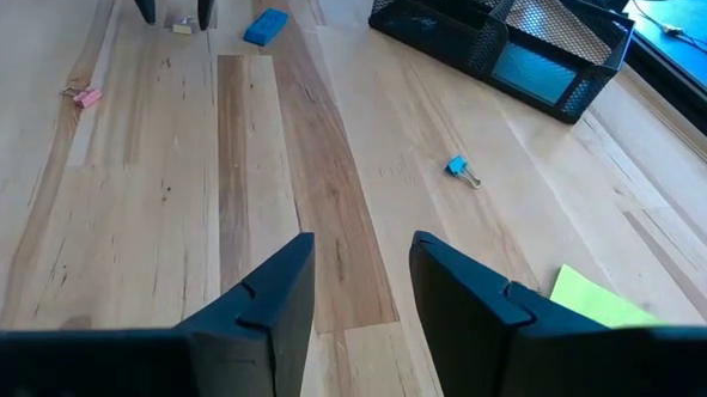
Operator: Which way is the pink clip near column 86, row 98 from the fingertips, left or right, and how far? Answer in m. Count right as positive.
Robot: -0.18
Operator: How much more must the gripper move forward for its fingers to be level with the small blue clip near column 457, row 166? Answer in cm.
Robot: 16
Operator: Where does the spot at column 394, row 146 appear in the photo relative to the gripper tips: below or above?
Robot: above
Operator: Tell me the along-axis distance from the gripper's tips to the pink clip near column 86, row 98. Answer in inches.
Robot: 7
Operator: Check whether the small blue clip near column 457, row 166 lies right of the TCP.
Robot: yes
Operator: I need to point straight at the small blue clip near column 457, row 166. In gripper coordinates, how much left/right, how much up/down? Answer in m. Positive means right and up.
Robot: 0.07, -0.03
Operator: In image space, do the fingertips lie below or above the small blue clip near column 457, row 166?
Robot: below
